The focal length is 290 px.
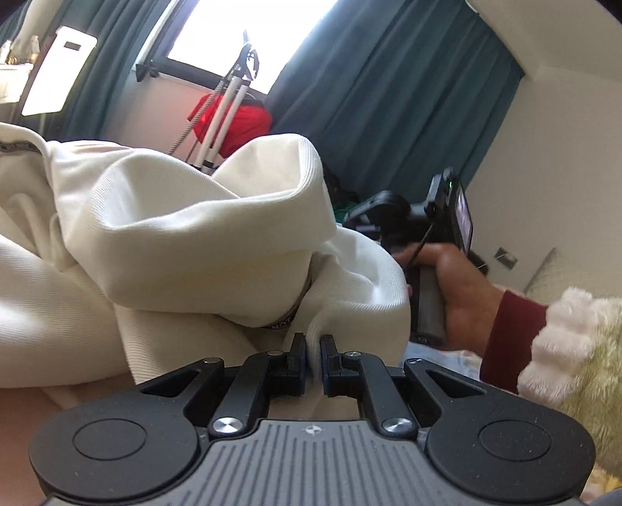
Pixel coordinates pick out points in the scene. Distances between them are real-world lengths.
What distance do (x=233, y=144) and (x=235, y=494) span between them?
1337 millimetres

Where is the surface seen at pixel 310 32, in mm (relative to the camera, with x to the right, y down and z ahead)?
(-14, -1326, 1215)

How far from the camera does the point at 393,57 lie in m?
1.379

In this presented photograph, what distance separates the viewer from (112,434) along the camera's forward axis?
1.86 inches

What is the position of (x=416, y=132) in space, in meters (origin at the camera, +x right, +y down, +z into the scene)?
(0.669, -0.888, 1.640)

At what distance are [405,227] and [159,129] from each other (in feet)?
5.169

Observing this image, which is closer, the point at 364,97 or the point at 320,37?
the point at 320,37

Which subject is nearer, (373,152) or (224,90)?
(224,90)

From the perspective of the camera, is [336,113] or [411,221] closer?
[411,221]

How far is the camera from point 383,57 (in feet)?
4.505

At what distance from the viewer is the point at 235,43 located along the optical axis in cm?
125.7

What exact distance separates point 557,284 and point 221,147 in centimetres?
179.5

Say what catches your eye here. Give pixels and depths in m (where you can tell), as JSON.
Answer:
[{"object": "red bag", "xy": [241, 125], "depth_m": 1.133}, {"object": "cream ribbed garment", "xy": [163, 241]}]

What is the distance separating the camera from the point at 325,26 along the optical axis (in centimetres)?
121.0

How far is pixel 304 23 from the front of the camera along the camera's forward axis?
1.266 m

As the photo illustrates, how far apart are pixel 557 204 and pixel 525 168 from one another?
38.9cm

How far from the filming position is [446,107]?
1.625 meters

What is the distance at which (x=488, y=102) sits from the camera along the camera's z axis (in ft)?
5.351
